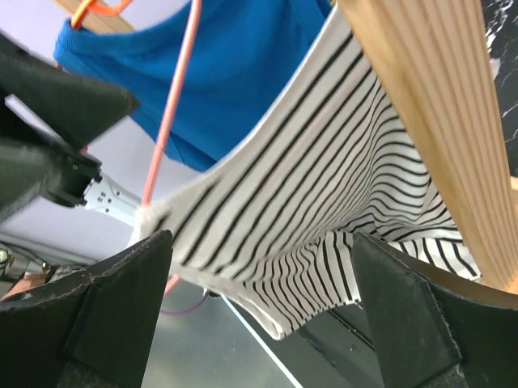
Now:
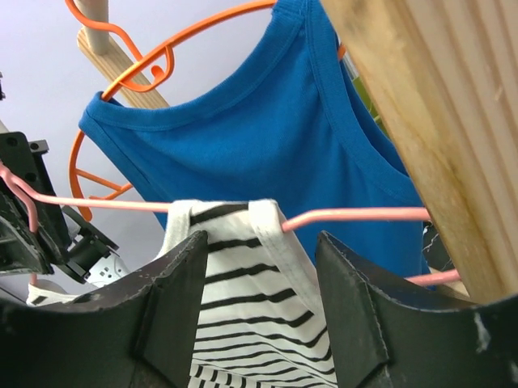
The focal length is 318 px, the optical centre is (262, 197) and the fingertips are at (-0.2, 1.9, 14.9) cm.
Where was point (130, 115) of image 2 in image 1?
[107, 41]
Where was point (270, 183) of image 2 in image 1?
[251, 89]
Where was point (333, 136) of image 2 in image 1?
[302, 34]
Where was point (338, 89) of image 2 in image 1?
out of view
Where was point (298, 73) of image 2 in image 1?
out of view
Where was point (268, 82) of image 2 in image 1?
out of view
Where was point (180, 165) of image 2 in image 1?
[165, 84]
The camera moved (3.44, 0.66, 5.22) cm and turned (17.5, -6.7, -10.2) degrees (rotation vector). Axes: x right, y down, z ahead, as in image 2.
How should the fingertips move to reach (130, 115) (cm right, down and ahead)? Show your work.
Same point in image 1: (107, 41)
Lens distortion: small
Corrected for the turn = (107, 41) rotated by (-17.5, 6.7, 10.2) degrees = (181, 134)
Parallax in x = 181 − 130 = 51 px
Pixels from centre = 181 − 262 = -81 px
Depth = (focal length × move right − pixels from centre × move ahead) / parallax = (318 × 3.44 − (-81) × 5.22) / 51 = (1093.92 − (-422.82)) / 51 = 1516.74 / 51 = 29.7 cm
Right of the camera = (x − centre x) × depth / focal length = (130 − 262) × 29.7 / 318 = -12.3 cm
Down from the camera = (y − centre y) × depth / focal length = (115 − 197) × 29.7 / 318 = -7.7 cm
From the fingertips = (right, down, depth) − fingertips = (-12.3, -7.7, 29.7) − (-0.2, 1.9, 14.9) = (-12.1, -9.6, 14.8) cm
Between the fingers? no
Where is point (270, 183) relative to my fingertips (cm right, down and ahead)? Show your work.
Same point in image 1: (251, 89)
Lens distortion: small
Corrected for the turn = (251, 89) rotated by (-17.5, 6.7, 10.2) degrees = (298, 192)
Parallax in x = 298 − 270 = 28 px
Pixels from centre = 298 − 262 = 36 px
Depth = (focal length × move right − pixels from centre × move ahead) / parallax = (318 × 3.44 − 36 × 5.22) / 28 = (1093.92 − 187.92) / 28 = 906 / 28 = 32.4 cm
Right of the camera = (x − centre x) × depth / focal length = (270 − 262) × 32.4 / 318 = 0.8 cm
Down from the camera = (y − centre y) × depth / focal length = (183 − 197) × 32.4 / 318 = -1.4 cm
From the fingertips = (right, down, depth) − fingertips = (0.8, -1.4, 32.4) − (-0.2, 1.9, 14.9) = (1.0, -3.3, 17.5) cm
Between the fingers? no
